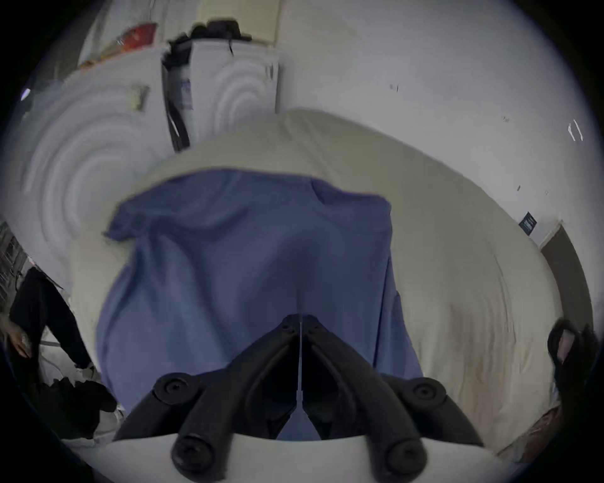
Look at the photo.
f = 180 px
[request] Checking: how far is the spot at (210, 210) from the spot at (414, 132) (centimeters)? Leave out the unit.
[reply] 100.8
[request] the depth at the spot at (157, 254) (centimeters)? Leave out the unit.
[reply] 17.5
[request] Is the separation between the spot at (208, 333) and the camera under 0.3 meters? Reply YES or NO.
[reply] YES
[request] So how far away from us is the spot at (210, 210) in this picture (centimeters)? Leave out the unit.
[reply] 22.5
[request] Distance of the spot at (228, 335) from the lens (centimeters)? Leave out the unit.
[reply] 14.6
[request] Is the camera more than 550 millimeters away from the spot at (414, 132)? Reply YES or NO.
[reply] YES
